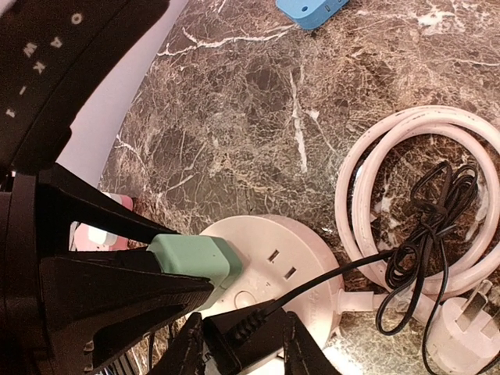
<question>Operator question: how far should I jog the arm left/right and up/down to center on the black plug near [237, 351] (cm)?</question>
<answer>Translate 0.2 cm left and 0.1 cm down.</answer>
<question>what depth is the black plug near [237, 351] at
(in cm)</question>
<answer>Estimated at 8.3 cm.</answer>
